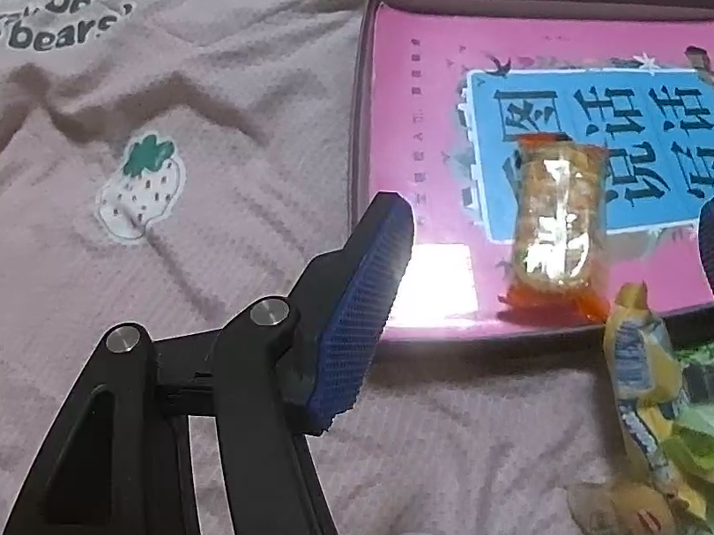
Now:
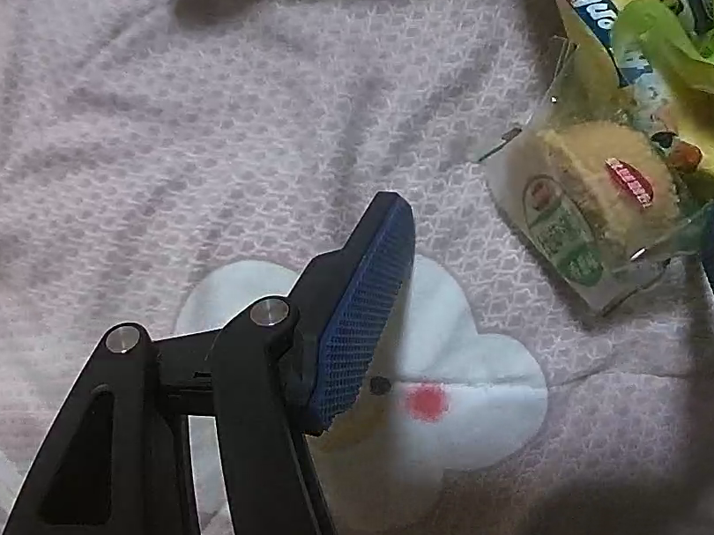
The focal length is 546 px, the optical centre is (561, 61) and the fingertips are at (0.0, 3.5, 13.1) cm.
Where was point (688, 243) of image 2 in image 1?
out of view
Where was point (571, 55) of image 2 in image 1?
[625, 456]
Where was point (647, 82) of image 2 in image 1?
[664, 470]
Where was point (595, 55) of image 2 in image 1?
[638, 456]
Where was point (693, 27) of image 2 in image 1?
[694, 447]
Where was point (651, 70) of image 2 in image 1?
[668, 464]
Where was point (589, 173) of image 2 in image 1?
[629, 518]
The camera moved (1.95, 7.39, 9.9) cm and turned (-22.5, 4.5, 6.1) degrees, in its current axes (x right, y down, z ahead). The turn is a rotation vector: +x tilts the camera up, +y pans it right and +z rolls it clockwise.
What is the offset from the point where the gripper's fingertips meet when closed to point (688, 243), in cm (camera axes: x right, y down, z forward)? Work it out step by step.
In image 1: out of view, so can't triangulate
Depth by eye ≈ 11.1 cm
Right of the camera ≈ 2.8 cm
Down from the camera ≈ 3.9 cm
From the fingertips = (right, down, depth) − fingertips = (2.8, 3.9, 11.1) − (0.0, 3.5, 13.1) = (2.8, 0.4, -2.0) cm
Would closing now pinch that exact spot? maybe
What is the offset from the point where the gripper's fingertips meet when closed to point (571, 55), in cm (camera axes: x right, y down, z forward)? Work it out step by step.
In image 1: (625, 456)
Lens distortion: too large to triangulate
Depth by eye ≈ 12.7 cm
Right of the camera = (x − centre x) × depth / focal length = (571 − 561) × 12.7 / 546 = 0.2 cm
Down from the camera = (y − centre y) × depth / focal length = (55 − 61) × 12.7 / 546 = -0.1 cm
From the fingertips = (right, down, depth) − fingertips = (0.2, -0.1, 12.7) − (0.0, 3.5, 13.1) = (0.2, -3.6, -0.4) cm
Would closing now pinch that exact spot? no
